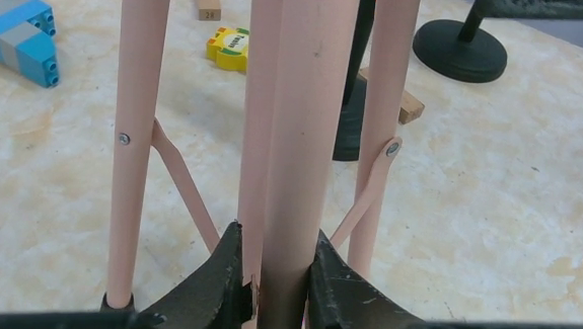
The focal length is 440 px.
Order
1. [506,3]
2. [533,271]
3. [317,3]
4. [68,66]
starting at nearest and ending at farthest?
[317,3] < [506,3] < [533,271] < [68,66]

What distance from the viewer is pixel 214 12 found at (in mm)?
506

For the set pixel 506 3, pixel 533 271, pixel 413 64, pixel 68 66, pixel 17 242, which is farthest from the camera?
pixel 413 64

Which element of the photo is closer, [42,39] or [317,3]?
[317,3]

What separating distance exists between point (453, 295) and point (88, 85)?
0.361 metres

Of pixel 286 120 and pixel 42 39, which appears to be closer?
pixel 286 120

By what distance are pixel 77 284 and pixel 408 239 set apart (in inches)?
9.36

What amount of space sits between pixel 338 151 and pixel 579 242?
21.1 centimetres

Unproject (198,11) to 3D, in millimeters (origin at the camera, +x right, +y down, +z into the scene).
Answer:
(-110, -180, 519)

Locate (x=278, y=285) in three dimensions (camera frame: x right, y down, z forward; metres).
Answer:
(-0.003, 0.030, 0.107)

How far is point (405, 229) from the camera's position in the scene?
0.345 m

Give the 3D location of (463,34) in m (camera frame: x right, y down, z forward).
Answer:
(0.198, -0.149, 0.514)

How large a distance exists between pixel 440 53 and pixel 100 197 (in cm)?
39.2

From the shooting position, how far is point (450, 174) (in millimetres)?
393

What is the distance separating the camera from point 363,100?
414 mm

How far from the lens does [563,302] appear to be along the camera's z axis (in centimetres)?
32.0

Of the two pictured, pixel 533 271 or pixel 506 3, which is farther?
pixel 533 271

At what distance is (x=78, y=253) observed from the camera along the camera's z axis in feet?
0.954

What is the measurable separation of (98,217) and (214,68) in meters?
0.204

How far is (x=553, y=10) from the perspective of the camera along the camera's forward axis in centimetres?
10.0

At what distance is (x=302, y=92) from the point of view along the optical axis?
0.084 meters

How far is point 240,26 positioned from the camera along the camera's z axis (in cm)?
50.5

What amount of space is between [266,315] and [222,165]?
0.851 ft
